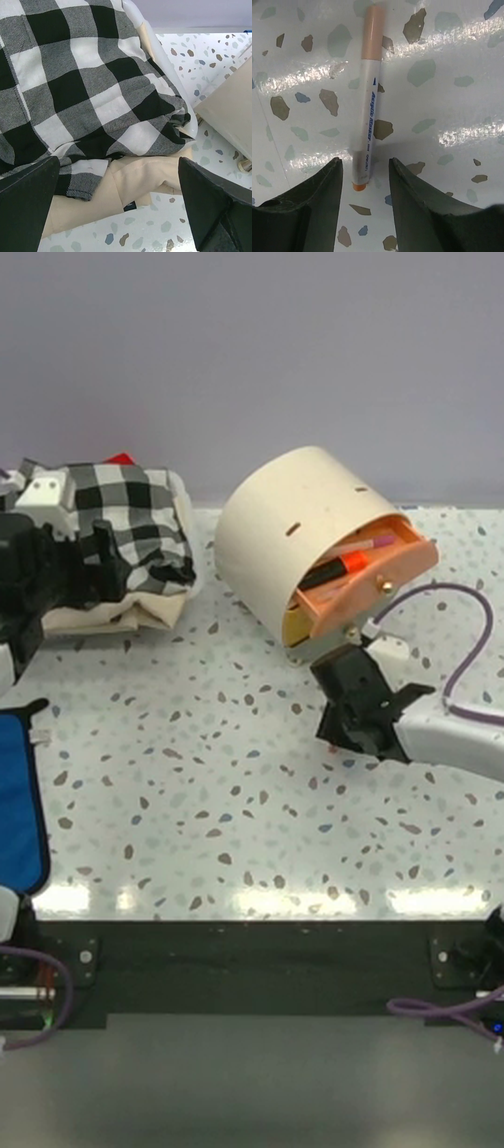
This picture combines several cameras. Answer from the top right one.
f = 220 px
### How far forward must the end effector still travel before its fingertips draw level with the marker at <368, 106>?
Estimated 1.1 inches.

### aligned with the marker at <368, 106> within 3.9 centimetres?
Yes.

